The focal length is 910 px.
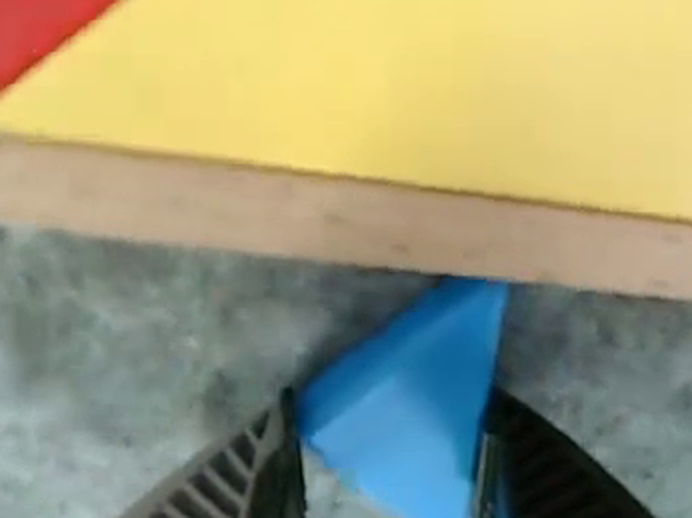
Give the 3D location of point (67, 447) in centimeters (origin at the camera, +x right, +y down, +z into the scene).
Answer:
(-3.7, 2.5, 12.2)

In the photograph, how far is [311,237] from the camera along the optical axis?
97mm

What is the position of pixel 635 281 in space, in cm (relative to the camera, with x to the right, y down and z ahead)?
(3.4, 0.3, 10.5)

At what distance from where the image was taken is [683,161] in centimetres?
9.8

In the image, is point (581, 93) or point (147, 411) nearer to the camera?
point (581, 93)

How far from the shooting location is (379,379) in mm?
111

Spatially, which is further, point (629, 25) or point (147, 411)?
point (147, 411)

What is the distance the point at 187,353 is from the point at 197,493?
1.9 centimetres

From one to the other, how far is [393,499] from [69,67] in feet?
0.22

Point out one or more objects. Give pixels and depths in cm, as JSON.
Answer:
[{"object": "tray", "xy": [379, 229], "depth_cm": 9.7}, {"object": "blue triangle", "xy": [411, 399], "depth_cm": 11.2}]

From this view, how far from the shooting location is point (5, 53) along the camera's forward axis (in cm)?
8.5

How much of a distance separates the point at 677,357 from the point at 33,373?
0.276 ft

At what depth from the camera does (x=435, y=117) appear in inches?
3.60

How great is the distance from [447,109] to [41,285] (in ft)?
0.17

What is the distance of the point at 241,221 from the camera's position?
0.313 feet

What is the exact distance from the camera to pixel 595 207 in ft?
0.33

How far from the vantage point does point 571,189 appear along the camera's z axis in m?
0.10

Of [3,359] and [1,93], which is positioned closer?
[1,93]
